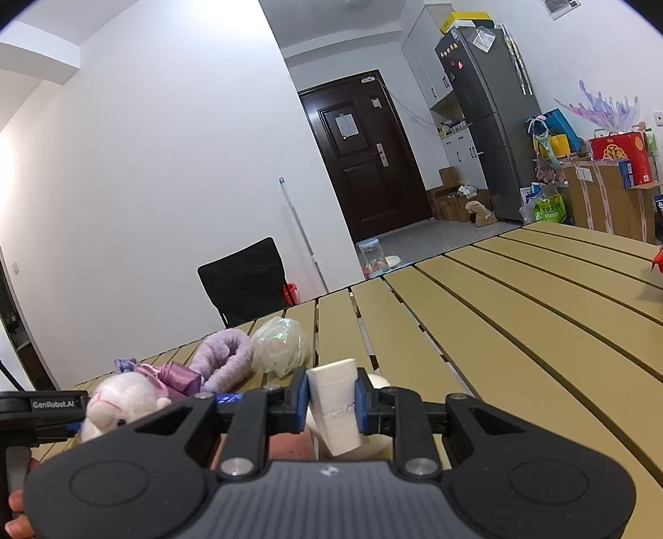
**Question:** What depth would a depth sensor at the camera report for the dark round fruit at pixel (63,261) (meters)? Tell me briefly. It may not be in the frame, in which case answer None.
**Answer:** None

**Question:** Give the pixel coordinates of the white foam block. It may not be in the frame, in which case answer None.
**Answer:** (335,405)

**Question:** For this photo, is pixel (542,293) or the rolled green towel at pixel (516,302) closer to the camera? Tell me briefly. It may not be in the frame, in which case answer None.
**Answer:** None

